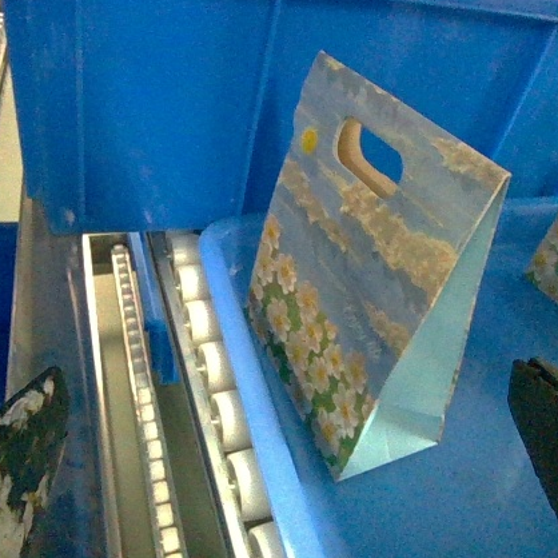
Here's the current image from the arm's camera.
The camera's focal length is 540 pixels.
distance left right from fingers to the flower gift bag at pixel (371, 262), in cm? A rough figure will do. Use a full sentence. The off-center distance of the flower gift bag at pixel (371, 262) from the gripper centerline is 4cm to the right.
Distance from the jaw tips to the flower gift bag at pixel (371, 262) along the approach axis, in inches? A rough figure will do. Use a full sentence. Looking down the gripper's axis, the fingertips are behind the flower gift bag at pixel (371, 262) by 4in.
